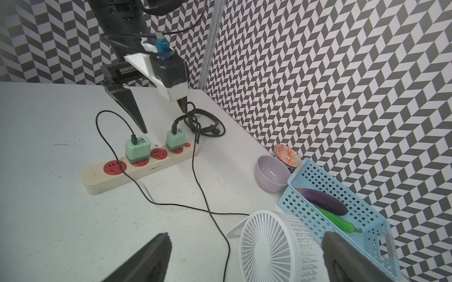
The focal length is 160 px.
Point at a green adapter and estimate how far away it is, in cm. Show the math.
Pixel: (137, 149)
Opposite edges: (137, 137), (139, 161)
Size in pixels = sqrt((139 - 137)**2 + (161 - 137)**2) = 24 px
Physical size ~ 5.1 cm
Distance = focal length * physical size / size in pixels = 160 * 5.1 / 24 = 34.0 cm
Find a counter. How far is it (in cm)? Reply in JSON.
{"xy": [49, 195], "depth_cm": 27.1}
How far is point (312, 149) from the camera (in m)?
0.562
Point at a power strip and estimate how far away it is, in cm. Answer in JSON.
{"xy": [151, 168], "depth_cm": 37.2}
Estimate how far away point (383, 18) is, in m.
0.392
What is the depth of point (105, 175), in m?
0.307
